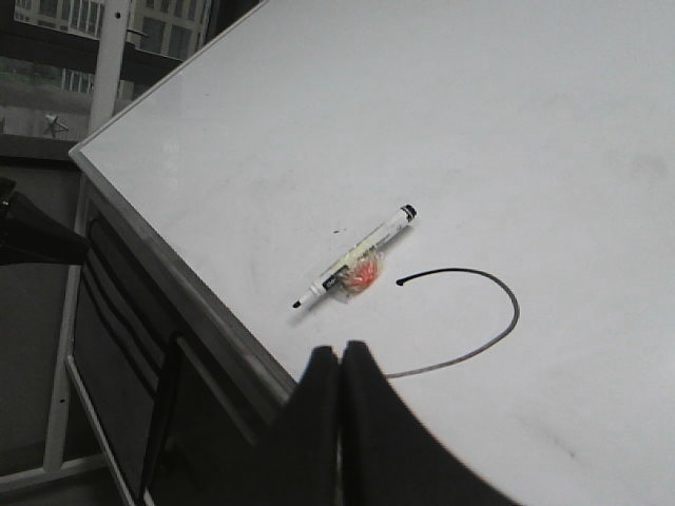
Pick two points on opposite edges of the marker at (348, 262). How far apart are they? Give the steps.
True size ≈ 13.6 cm
Edge pixels: (295, 307), (413, 209)
Size in pixels = √((413 - 295)² + (307 - 209)²) = 153 px
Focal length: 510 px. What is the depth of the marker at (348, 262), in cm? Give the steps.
Distance = focal length · true size / size in pixels = 510 · 13.6 / 153 = 45.3 cm
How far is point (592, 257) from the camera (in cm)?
38.0
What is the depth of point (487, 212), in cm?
44.6
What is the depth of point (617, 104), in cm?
46.2
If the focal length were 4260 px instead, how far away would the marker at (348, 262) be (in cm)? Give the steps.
Distance = focal length · true size / size in pixels = 4260 · 13.6 / 153 = 378.7 cm
